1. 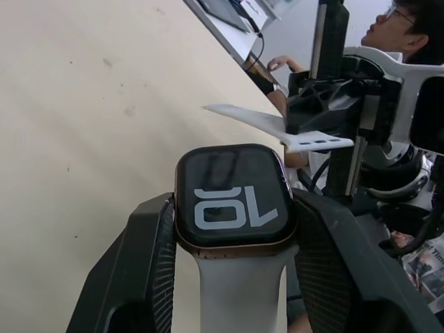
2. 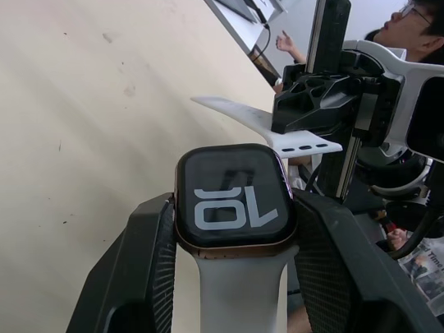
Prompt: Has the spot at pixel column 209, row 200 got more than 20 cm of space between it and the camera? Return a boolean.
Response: False

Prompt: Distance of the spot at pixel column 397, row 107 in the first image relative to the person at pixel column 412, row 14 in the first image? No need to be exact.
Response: 94 cm

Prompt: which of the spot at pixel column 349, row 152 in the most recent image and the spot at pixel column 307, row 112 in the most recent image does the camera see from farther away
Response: The spot at pixel column 349, row 152 in the most recent image

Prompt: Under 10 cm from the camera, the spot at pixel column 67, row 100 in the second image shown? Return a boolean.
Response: False

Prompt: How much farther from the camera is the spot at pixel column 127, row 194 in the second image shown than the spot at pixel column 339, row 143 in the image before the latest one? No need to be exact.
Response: 6 cm

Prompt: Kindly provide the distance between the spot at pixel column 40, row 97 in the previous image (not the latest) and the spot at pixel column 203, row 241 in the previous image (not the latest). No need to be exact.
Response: 15 cm

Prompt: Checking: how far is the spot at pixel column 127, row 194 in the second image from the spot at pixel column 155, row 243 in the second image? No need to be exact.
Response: 13 cm

